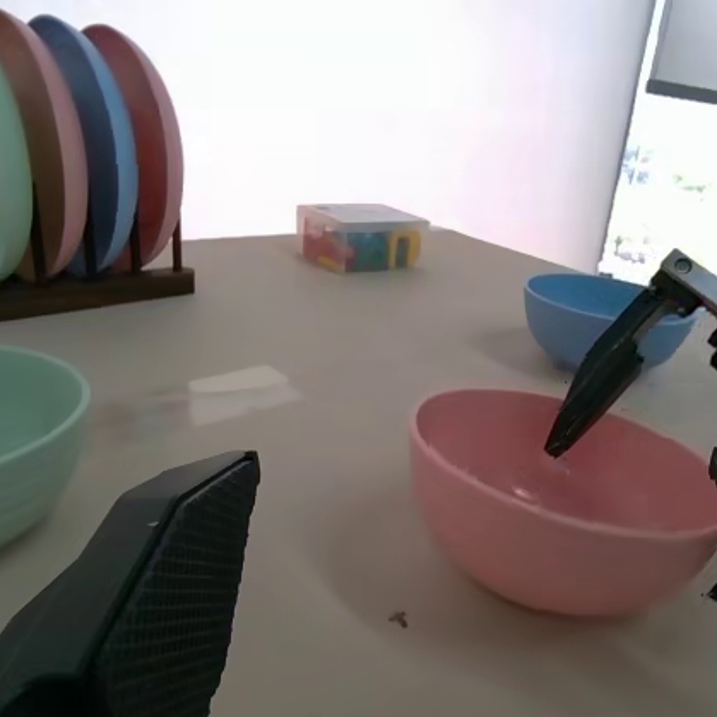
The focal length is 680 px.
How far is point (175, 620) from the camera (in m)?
0.07
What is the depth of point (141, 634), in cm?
6.4
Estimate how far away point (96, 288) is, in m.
0.56
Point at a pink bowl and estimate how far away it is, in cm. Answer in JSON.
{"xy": [558, 497], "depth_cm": 31.3}
